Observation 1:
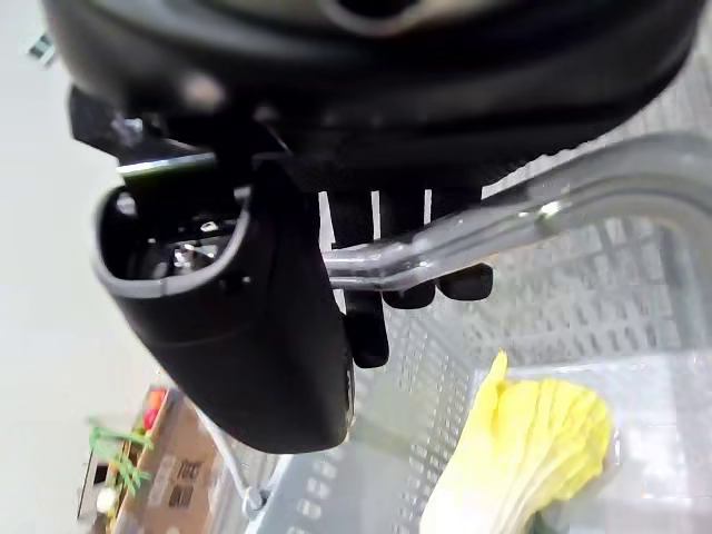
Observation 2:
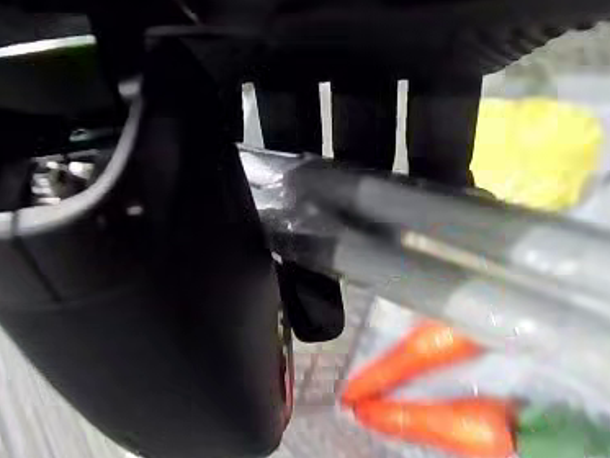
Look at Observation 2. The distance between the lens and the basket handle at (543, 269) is 0.088 metres.
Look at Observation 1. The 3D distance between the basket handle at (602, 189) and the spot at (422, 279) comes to 0.042 metres.
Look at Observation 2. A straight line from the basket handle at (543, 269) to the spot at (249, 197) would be 0.053 metres long.
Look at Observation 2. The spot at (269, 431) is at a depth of 0.094 metres.
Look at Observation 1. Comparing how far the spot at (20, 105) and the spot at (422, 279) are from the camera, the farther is the spot at (20, 105).
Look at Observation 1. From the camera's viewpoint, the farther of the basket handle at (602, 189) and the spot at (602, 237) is the spot at (602, 237).
